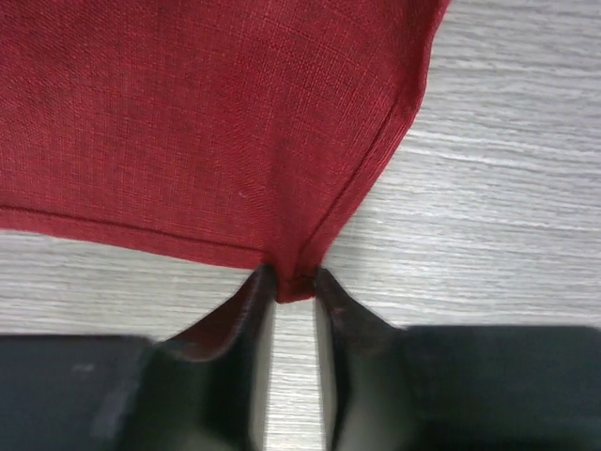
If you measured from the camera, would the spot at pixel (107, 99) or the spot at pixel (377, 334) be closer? spot at pixel (377, 334)
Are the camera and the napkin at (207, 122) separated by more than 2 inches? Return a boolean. true
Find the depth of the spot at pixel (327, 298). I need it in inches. 4.1
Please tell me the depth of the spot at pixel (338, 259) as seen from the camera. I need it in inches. 5.9
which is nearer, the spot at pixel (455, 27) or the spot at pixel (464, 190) spot at pixel (455, 27)
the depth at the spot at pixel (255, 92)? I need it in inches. 4.8
